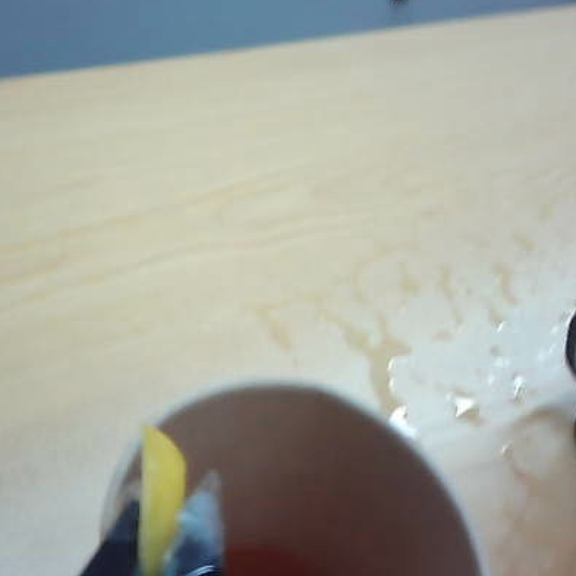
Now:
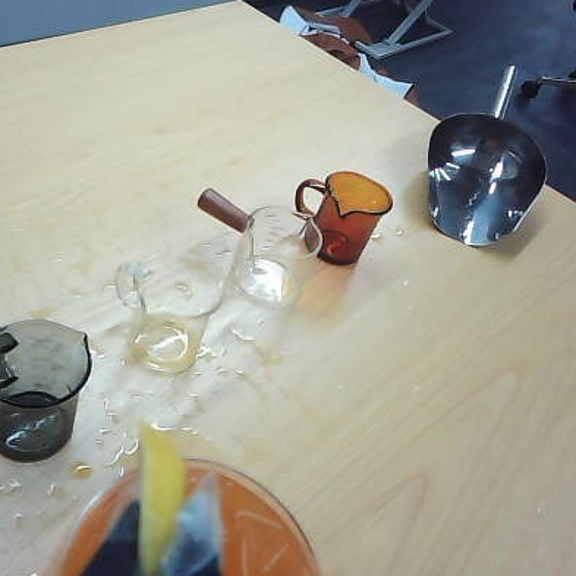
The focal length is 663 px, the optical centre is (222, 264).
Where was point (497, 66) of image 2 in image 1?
out of view
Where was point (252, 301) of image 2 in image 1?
out of view
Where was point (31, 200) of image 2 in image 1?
[509, 175]
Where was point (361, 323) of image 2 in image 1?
out of view
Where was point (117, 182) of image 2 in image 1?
out of view
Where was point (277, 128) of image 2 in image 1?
out of view
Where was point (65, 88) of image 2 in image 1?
[496, 68]
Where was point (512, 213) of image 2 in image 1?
out of view
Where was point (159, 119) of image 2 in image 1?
out of view
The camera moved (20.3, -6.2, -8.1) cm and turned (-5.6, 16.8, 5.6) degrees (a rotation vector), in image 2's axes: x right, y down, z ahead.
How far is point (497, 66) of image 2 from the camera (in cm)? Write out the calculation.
Match in image 1: out of view, so can't triangulate
Estimated depth: about 310.5 cm
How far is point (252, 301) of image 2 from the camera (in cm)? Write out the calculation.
Match in image 1: out of view, so can't triangulate
Estimated depth: about 52.2 cm
